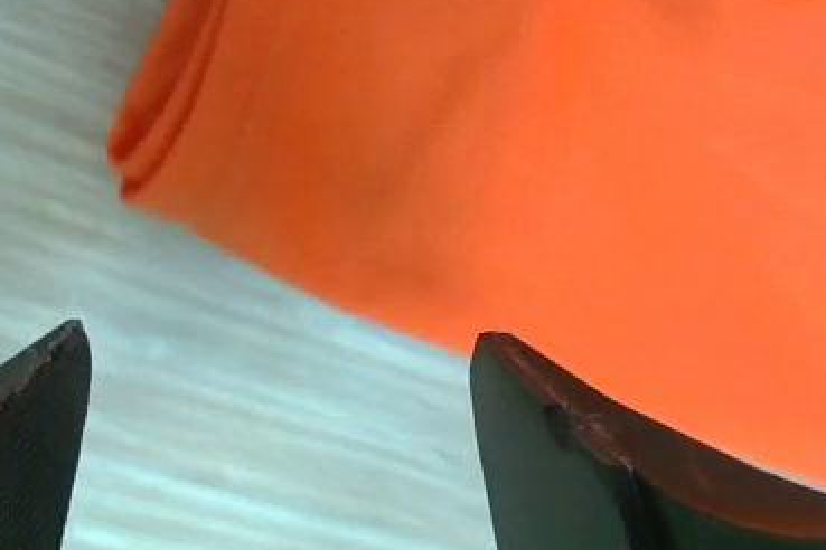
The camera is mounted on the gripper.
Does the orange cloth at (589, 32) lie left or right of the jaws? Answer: right
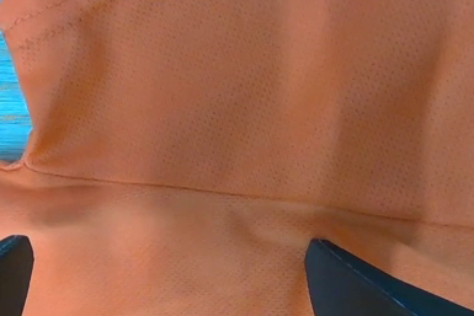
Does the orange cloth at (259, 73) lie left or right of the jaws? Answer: right
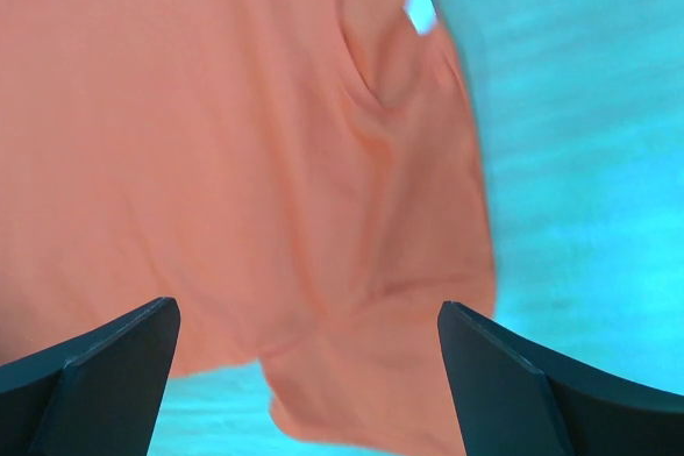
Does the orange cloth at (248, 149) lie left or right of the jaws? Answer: left
